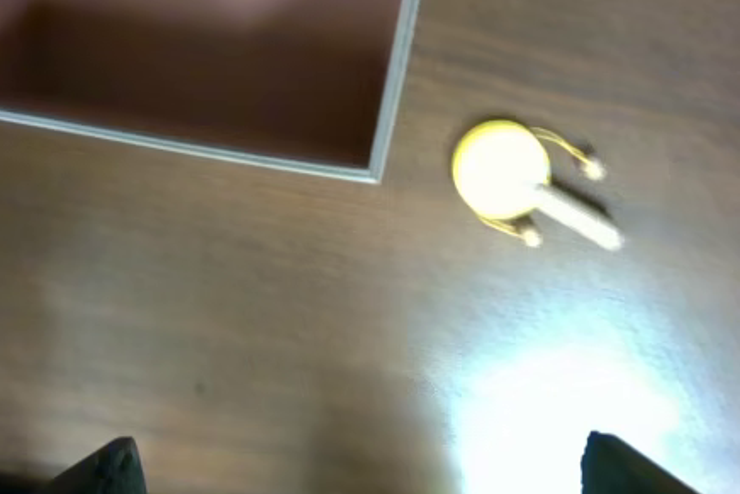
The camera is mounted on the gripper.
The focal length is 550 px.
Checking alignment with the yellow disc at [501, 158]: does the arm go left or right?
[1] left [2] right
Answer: 2
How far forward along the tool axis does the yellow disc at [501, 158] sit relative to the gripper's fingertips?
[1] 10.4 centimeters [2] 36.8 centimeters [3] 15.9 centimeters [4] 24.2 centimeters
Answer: 4
